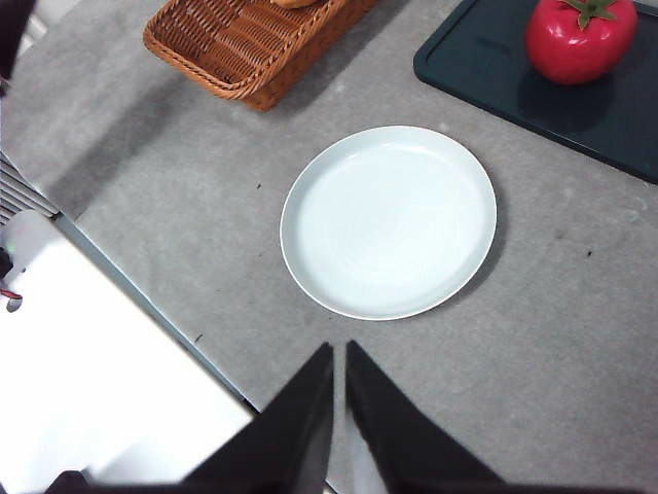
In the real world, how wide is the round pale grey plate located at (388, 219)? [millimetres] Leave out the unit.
186
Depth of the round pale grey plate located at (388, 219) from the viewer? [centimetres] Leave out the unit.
40.8
